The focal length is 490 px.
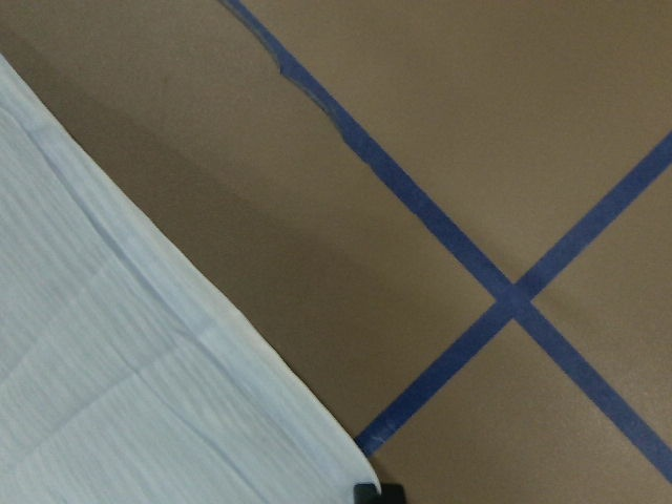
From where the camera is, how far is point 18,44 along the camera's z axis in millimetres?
218

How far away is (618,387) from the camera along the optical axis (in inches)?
8.14

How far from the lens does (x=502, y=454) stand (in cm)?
20.7

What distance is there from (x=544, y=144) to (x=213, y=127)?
0.476 ft

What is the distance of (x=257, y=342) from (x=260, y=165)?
0.252 ft

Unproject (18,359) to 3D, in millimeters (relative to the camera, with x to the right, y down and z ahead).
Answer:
(-138, 47, 210)

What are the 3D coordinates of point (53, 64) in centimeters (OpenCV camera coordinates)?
(-12.7, -8.3, 21.7)

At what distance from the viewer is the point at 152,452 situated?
20.3 cm

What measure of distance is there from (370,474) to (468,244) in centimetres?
10.2

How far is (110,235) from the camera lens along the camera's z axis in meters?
0.205

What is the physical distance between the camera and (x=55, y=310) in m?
0.209

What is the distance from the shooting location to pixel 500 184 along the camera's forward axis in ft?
0.692

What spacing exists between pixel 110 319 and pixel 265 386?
0.073 metres

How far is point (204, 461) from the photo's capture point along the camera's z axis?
0.659 feet

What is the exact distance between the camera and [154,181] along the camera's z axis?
0.214 metres

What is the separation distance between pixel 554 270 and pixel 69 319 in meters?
0.210

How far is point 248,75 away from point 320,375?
136 millimetres

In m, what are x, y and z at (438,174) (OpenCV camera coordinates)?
(0.044, -0.033, 0.212)
